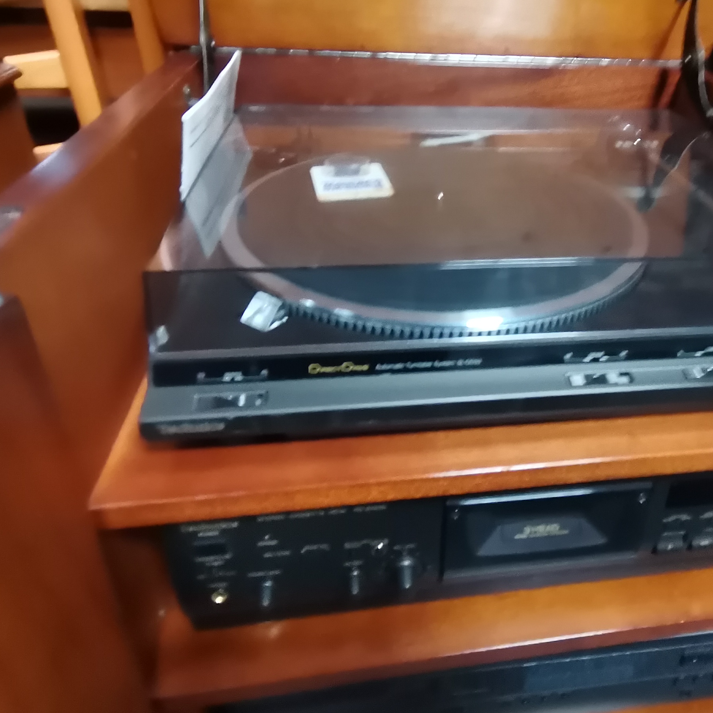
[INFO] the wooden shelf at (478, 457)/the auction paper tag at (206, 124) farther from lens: The auction paper tag.
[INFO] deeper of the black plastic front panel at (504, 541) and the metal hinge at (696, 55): The metal hinge.
